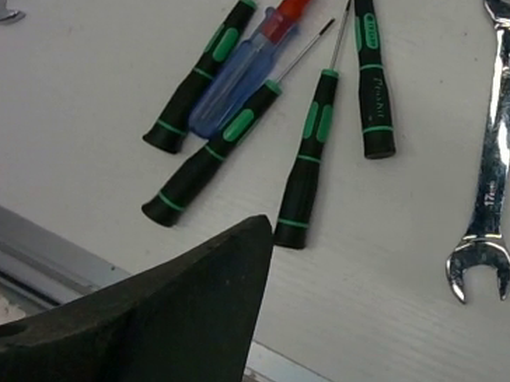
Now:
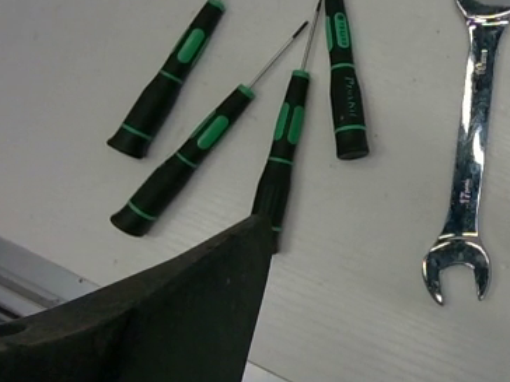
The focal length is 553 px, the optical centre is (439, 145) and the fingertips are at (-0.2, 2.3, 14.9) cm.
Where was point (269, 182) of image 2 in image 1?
[298, 179]
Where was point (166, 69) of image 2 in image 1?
[199, 66]
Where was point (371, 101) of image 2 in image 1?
[398, 101]
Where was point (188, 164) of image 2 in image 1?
[216, 157]
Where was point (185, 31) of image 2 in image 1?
[218, 29]
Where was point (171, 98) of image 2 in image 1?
[204, 95]
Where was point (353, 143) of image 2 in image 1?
[381, 143]
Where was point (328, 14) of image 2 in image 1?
[358, 15]
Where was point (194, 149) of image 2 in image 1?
[220, 141]
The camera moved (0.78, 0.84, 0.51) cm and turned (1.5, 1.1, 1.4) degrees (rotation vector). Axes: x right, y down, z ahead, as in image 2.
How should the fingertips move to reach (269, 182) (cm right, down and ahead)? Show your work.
Same point in image 1: (298, 179)
Lens distortion: small
With the camera's turn undone = (298, 179) rotated by (-1.5, -1.1, -1.4) degrees = (287, 197)
Parallax in x = 287 − 269 = 18 px
Pixels from centre = 287 − 439 = -152 px
Depth = (focal length × move right − pixels from centre × move ahead) ÷ parallax = (553 × 0.78 − (-152) × 0.51) ÷ 18 = (431.34 − (-77.52)) ÷ 18 = 508.86 ÷ 18 = 28.3 cm
Right of the camera = (x − centre x) × depth ÷ focal length = (269 − 439) × 28.3 ÷ 553 = -8.7 cm
Down from the camera = (y − centre y) × depth ÷ focal length = (182 − 145) × 28.3 ÷ 553 = 1.9 cm
From the fingertips = (right, down, depth) − fingertips = (-8.7, 1.9, 28.3) − (-0.2, 2.3, 14.9) = (-8.5, -0.4, 13.4) cm
Between the fingers? no
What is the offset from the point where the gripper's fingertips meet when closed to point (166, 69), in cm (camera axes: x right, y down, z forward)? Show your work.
Same point in image 1: (199, 66)
Lens distortion: small
With the camera's turn undone = (199, 66) rotated by (-1.5, -1.1, -1.4) degrees = (185, 86)
Parallax in x = 185 − 166 = 19 px
Pixels from centre = 185 − 439 = -254 px
Depth = (focal length × move right − pixels from centre × move ahead) ÷ parallax = (553 × 0.78 − (-254) × 0.51) ÷ 19 = (431.34 − (-129.54)) ÷ 19 = 560.88 ÷ 19 = 29.5 cm
Right of the camera = (x − centre x) × depth ÷ focal length = (166 − 439) × 29.5 ÷ 553 = -14.6 cm
Down from the camera = (y − centre y) × depth ÷ focal length = (69 − 145) × 29.5 ÷ 553 = -4.1 cm
From the fingertips = (right, down, depth) − fingertips = (-14.6, -4.1, 29.5) − (-0.2, 2.3, 14.9) = (-14.4, -6.4, 14.6) cm
Between the fingers? no
